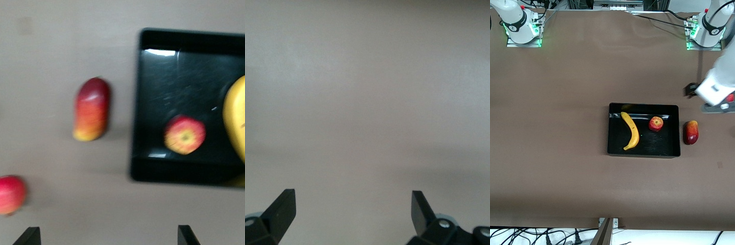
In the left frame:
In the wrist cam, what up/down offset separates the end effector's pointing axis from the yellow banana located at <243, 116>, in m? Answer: Up 0.088 meters.
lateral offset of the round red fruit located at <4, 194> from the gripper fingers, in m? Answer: Left 0.230 meters.
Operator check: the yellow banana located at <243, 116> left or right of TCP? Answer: Right.
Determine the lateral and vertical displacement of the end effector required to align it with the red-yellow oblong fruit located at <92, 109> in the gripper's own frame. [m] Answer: Left 0.048 meters, then up 0.100 meters.
